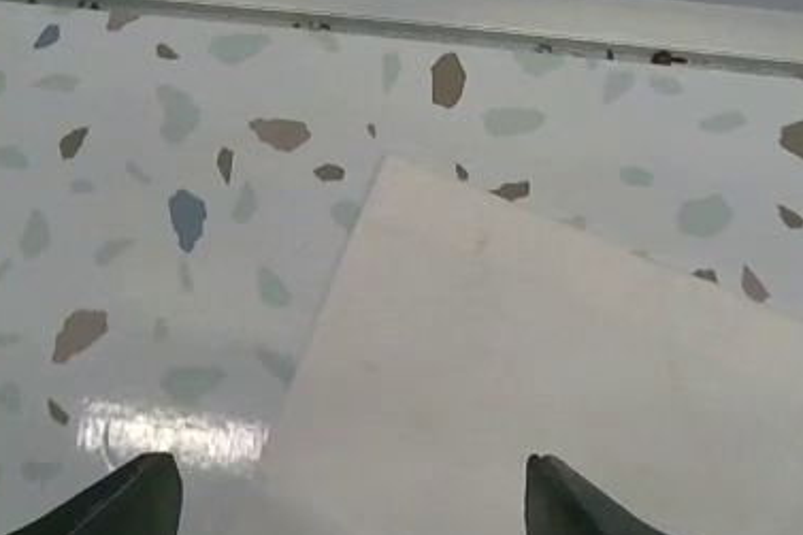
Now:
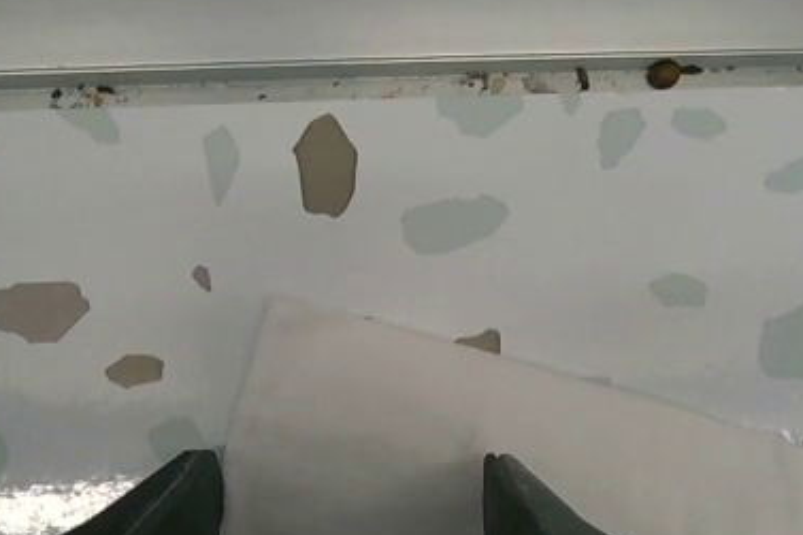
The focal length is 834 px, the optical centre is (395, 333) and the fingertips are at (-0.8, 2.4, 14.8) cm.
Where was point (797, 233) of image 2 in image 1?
[713, 155]
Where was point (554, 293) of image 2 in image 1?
[563, 167]
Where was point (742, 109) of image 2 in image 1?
[693, 81]
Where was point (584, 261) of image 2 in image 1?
[584, 152]
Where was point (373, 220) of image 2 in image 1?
[469, 113]
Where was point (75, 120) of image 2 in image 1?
[316, 37]
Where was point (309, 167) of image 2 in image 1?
[438, 79]
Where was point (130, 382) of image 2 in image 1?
[326, 178]
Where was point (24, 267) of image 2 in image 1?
[279, 110]
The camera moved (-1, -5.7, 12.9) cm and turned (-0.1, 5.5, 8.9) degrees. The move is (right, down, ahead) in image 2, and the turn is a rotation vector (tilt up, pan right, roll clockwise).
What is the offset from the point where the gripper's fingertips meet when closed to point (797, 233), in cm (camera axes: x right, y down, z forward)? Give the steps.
In image 1: (713, 155)
Lens distortion: small
Corrected for the turn = (713, 155) rotated by (0.1, -5.5, -8.9) degrees = (595, 119)
Disparity in x = 595 − 797 = -202 px
Pixels from centre = 595 − 395 = 200 px
Depth = (focal length × move right − pixels from centre × move ahead) / disparity = (834 × (-1) − 200 × 12.9) / (-202) = (-834 − 2580) / (-202) = -3414 / (-202) = 16.9 cm
Right of the camera = (x − centre x) × depth / focal length = (797 − 395) × 16.9 / 834 = 8.1 cm
Down from the camera = (y − centre y) × depth / focal length = (233 − 333) × 16.9 / 834 = -2.0 cm
From the fingertips = (right, down, depth) − fingertips = (8.1, -2.0, 16.9) − (-0.8, 2.4, 14.8) = (8.9, -4.4, 2.1) cm
Between the fingers? no
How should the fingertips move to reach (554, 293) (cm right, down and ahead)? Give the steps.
In image 1: (563, 167)
Lens distortion: small
Corrected for the turn = (563, 167) rotated by (0.1, -5.5, -8.9) degrees = (454, 150)
Disparity in y = 150 − 293 = -143 px
Pixels from centre = 150 − 333 = -183 px
Depth = (focal length × move down − pixels from centre × move ahead) / disparity = (834 × (-5.7) − (-183) × 12.9) / (-143) = (-4753.8 − (-2360.7)) / (-143) = -2393.1 / (-143) = 16.7 cm
Right of the camera = (x − centre x) × depth / focal length = (554 − 395) × 16.7 / 834 = 3.2 cm
Down from the camera = (y − centre y) × depth / focal length = (293 − 333) × 16.7 / 834 = -0.8 cm
From the fingertips = (right, down, depth) − fingertips = (3.2, -0.8, 16.7) − (-0.8, 2.4, 14.8) = (4.0, -3.2, 1.9) cm
Between the fingers? no
